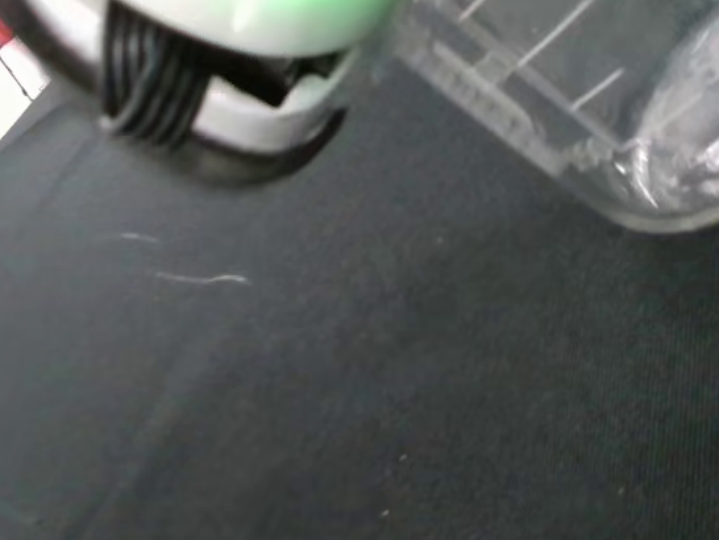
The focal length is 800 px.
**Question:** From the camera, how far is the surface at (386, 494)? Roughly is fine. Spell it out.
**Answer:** fourteen centimetres

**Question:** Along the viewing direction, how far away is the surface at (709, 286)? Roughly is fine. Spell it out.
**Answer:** thirteen centimetres

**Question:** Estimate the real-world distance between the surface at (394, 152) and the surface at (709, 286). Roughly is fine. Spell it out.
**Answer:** twelve centimetres

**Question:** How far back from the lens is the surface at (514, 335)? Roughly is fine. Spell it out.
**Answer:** fifteen centimetres

